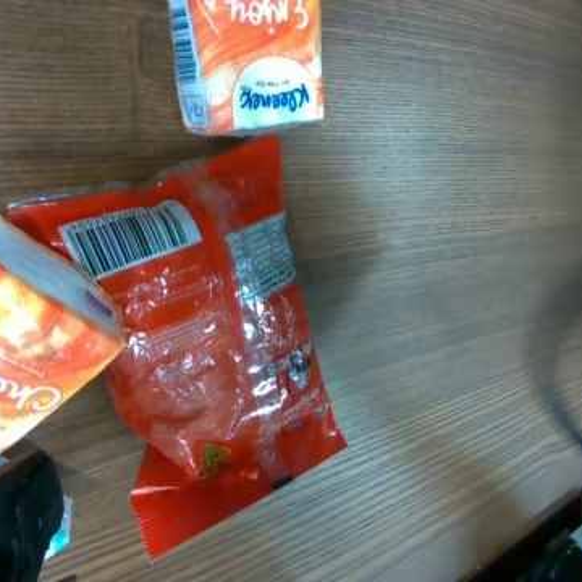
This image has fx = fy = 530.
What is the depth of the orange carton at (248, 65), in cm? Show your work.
True size ≈ 5.5 cm
Edges: (175, 68), (321, 64)
Size in the image = √((321 - 175)² + (68 - 64)²) = 146 px
Distance = focal length × true size / size in the image = 530 × 5.5 / 146 = 20.0 cm
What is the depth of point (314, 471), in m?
0.321
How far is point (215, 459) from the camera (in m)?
0.227
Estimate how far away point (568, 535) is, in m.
0.563
